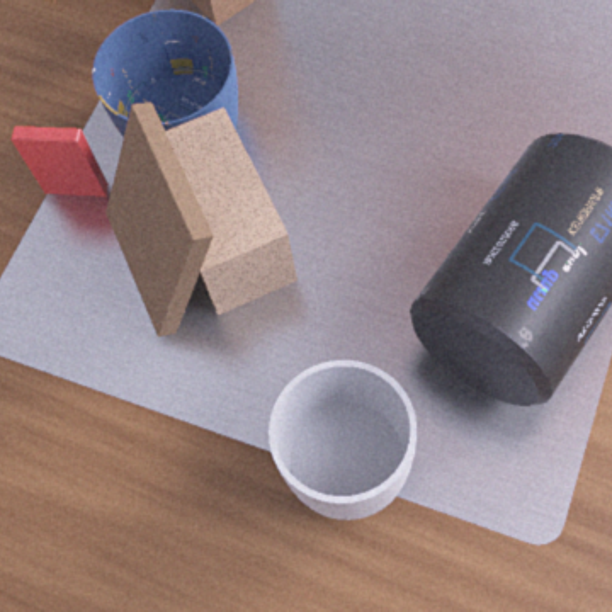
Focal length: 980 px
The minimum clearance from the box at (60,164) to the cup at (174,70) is 18 millimetres.
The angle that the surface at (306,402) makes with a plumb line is 4°.
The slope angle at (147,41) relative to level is 86°.
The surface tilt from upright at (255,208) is 90°.
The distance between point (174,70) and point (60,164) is 92 millimetres.
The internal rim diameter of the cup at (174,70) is 69 millimetres.
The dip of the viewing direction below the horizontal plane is 65°.
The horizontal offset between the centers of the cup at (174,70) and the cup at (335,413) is 212 millimetres.
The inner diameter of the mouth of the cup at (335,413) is 58 millimetres.
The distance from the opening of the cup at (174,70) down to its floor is 46 millimetres.
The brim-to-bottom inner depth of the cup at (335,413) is 44 millimetres.
